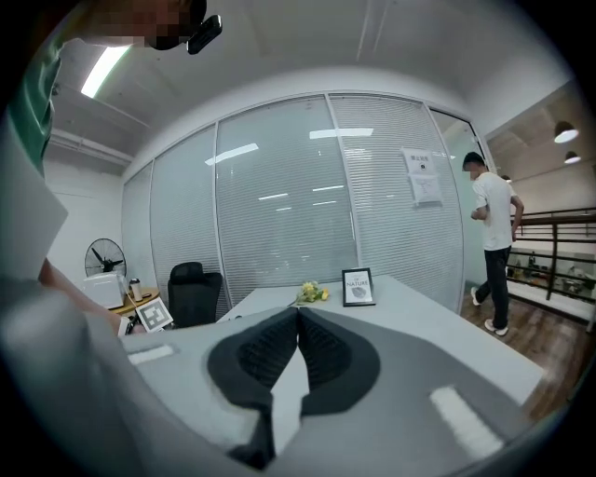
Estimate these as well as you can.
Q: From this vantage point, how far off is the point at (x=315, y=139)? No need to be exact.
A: 993 mm
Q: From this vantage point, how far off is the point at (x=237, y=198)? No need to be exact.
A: 1070 mm
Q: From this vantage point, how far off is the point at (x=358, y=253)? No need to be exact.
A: 958 mm
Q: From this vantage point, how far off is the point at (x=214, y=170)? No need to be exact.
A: 1092 mm
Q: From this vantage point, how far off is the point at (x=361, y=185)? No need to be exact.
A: 960 mm
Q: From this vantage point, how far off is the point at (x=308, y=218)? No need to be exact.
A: 1006 mm
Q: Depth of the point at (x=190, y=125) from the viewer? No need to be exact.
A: 1155 mm
